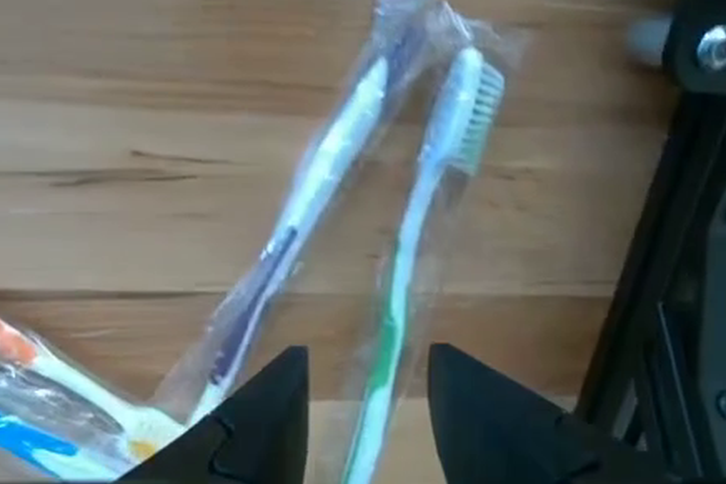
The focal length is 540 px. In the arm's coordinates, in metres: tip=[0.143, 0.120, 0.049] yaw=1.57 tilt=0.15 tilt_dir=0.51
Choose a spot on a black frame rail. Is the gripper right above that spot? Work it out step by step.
Black frame rail: at (715, 306)
Spot straight below the gripper: (345, 231)
Error right in the picture ≈ 0.107 m
Error up in the picture ≈ -0.015 m
Picture right, in the arm's axes = (cos(yaw), sin(yaw)) = (cos(1.57), sin(1.57)) = (0.001, 1.000)
Picture up, in the arm's axes = (-sin(yaw), cos(yaw)) = (-1.000, 0.001)
Move = error right × picture right + error up × picture up = 0.107 × (0.001, 1.000) + (-0.015) × (-1.000, 0.001) = (0.015, 0.107) m
New position = tip + move = (0.143, 0.120) + (0.015, 0.107) = (0.158, 0.227) m
Length of the move = √(0.015² + 0.107²) = 0.108 m
Lined up (within 0.02 m)? 0.108 ≥ 0.02, so no
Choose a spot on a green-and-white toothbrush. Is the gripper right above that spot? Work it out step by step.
Green-and-white toothbrush: at (400, 288)
Spot straight below the gripper: (345, 231)
Error right in the picture ≈ 0.018 m
Error up in the picture ≈ -0.020 m
Picture right, in the arm's axes = (cos(yaw), sin(yaw)) = (cos(1.57), sin(1.57)) = (0.001, 1.000)
Picture up, in the arm's axes = (-sin(yaw), cos(yaw)) = (-1.000, 0.001)
Move = error right × picture right + error up × picture up = 0.018 × (0.001, 1.000) + (-0.020) × (-1.000, 0.001) = (0.020, 0.018) m
New position = tip + move = (0.143, 0.120) + (0.020, 0.018) = (0.163, 0.138) m
Length of the move = √(0.020² + 0.018²) = 0.027 m
Lined up (within 0.02 m)? 0.027 ≥ 0.02, so no
